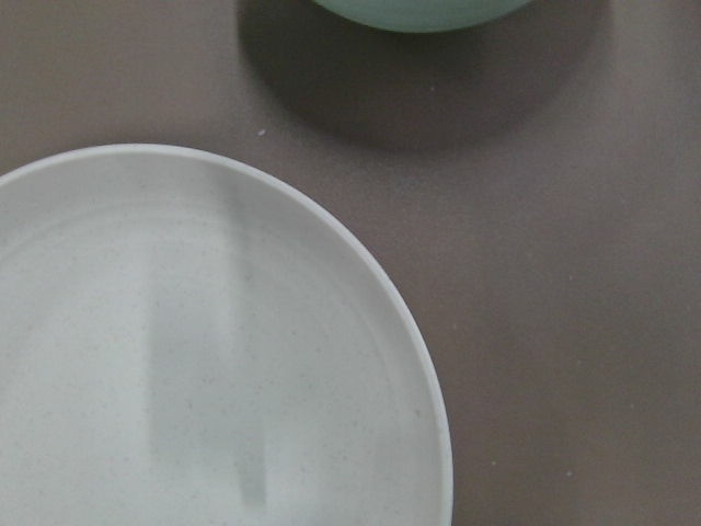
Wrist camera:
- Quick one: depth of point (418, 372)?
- about 0.151 meters
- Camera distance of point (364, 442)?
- about 0.170 meters
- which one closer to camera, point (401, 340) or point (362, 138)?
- point (401, 340)
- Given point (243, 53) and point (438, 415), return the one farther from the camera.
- point (243, 53)
